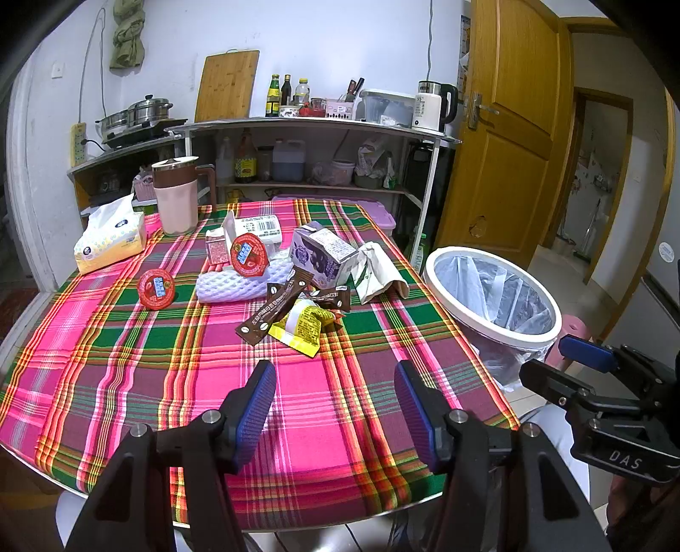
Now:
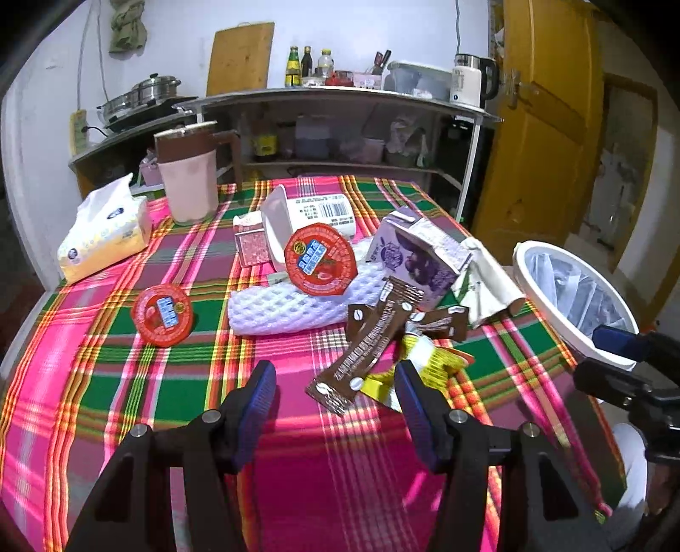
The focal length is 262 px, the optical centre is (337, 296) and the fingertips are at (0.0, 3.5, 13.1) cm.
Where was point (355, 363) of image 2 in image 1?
[264, 314]
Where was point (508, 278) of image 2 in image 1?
[395, 270]
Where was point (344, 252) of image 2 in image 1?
[260, 249]
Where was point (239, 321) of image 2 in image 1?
[202, 292]
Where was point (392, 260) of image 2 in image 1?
[302, 257]
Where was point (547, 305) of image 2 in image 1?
[441, 292]
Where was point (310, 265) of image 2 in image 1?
[243, 258]
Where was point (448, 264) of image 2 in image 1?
[333, 256]
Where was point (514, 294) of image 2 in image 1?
[390, 278]
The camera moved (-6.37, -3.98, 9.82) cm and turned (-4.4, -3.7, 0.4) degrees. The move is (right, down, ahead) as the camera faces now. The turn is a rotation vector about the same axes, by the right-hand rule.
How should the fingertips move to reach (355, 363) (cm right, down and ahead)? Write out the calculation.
Match in image 1: (264, 314)
Lens distortion: small
Corrected for the turn = (264, 314) rotated by (4.4, 3.7, -0.4) degrees = (282, 294)
Parallax in x = 282 - 355 = -73 px
Pixels from centre = 282 - 337 = -55 px
Depth = (focal length * move right - pixels from centre * move ahead) / parallax = (262 * (-6.37) - (-55) * 9.82) / (-73) = (-1668.94 - (-540.1)) / (-73) = -1128.84 / (-73) = 15.5 cm
Right of the camera = (x - centre x) * depth / focal length = (355 - 337) * 15.5 / 262 = 1.1 cm
Down from the camera = (y - centre y) * depth / focal length = (363 - 296) * 15.5 / 262 = 4.0 cm
Offset = (right, down, depth) - fingertips = (1.1, 4.0, 15.5) - (0.0, 3.5, 13.1) = (1.1, 0.5, 2.4) cm
If I closed now, would that point be between the fingertips? no
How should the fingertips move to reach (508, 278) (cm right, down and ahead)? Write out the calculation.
Match in image 1: (395, 270)
Lens distortion: too large to triangulate
Depth ≈ 18.5 cm
Right of the camera ≈ 14.4 cm
Down from the camera ≈ -1.6 cm
Offset = (right, down, depth) - fingertips = (14.4, -1.6, 18.5) - (0.0, 3.5, 13.1) = (14.4, -5.1, 5.4) cm
If I closed now, would that point be between the fingertips? no
